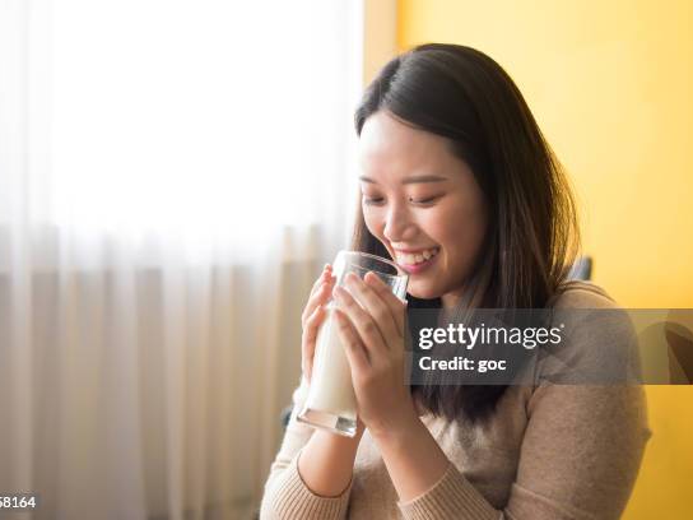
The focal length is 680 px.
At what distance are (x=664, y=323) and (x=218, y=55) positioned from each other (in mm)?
1281

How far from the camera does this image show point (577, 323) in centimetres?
73

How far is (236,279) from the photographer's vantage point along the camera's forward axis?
193 cm

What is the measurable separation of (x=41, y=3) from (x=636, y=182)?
1.34 metres

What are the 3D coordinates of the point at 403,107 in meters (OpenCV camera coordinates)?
(0.06, -0.17, 0.75)

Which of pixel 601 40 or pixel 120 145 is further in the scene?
pixel 120 145

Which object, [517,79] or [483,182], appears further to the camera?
[517,79]

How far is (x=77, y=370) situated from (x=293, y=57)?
40.5 inches

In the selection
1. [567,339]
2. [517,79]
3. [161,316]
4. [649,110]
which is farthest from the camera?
[161,316]

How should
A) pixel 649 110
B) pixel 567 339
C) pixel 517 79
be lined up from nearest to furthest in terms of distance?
pixel 567 339
pixel 649 110
pixel 517 79

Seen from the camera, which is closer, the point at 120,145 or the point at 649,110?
the point at 649,110

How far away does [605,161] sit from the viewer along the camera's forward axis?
128 centimetres

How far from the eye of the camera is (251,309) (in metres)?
1.96

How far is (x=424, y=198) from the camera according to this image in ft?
2.45

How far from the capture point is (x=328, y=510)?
782mm

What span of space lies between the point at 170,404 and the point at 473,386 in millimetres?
1226

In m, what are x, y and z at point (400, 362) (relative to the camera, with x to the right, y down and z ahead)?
(0.05, 0.10, 0.69)

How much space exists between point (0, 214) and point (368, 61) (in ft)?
3.63

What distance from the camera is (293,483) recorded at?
813mm

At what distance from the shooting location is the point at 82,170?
1650mm

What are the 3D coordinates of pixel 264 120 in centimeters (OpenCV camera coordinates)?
(-23, -39, 191)

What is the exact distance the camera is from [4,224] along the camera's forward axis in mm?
1568

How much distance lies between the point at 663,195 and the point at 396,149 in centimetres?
62
